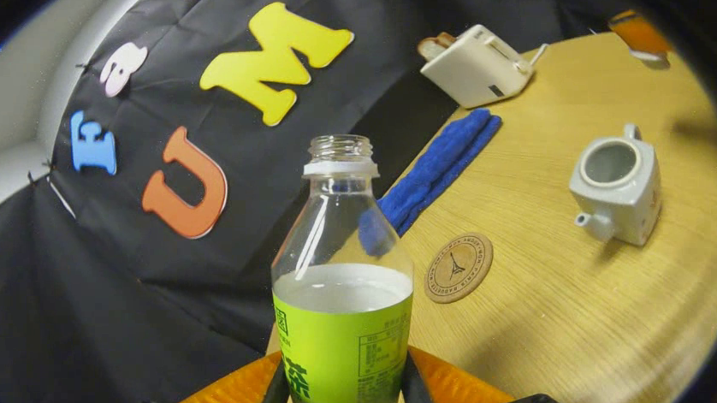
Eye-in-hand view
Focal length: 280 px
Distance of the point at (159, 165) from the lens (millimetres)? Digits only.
627
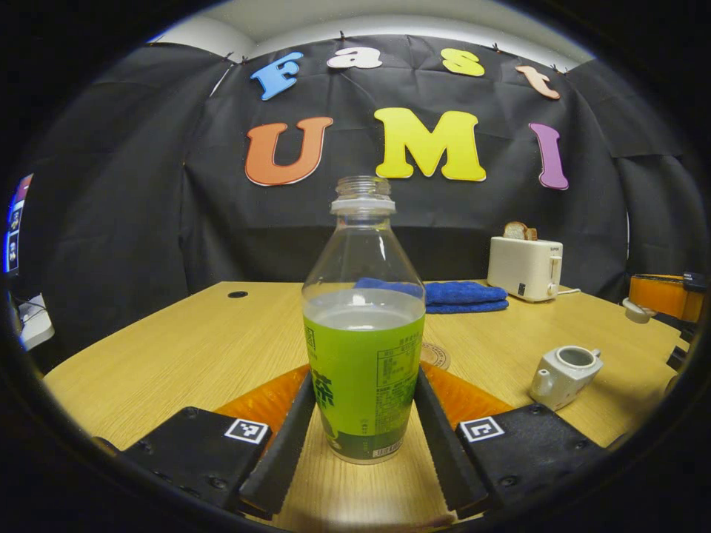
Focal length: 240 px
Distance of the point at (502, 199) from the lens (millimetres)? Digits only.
605
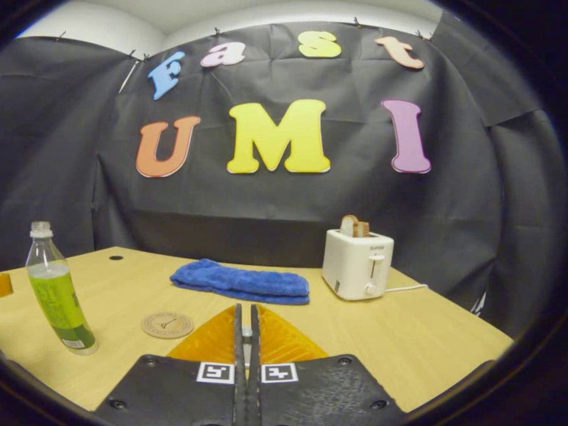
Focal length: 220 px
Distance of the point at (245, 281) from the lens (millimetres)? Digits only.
468
